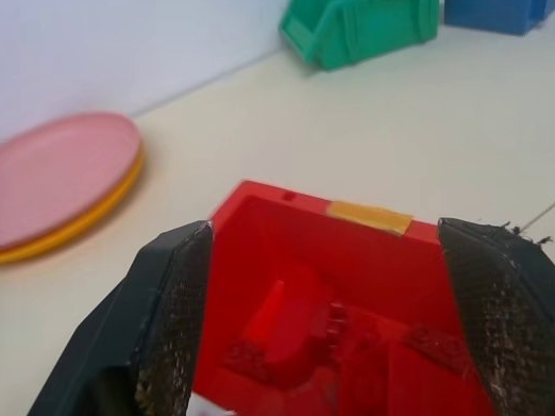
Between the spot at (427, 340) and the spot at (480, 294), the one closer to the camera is the spot at (480, 294).
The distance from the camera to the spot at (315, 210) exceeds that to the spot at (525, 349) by 143 mm.
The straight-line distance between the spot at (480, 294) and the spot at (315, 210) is 131 mm.
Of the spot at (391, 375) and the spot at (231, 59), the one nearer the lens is the spot at (391, 375).
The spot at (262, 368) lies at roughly 217 mm from the camera.
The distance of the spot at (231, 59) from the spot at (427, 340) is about 468 mm.
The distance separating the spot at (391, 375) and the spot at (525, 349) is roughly 120 mm.
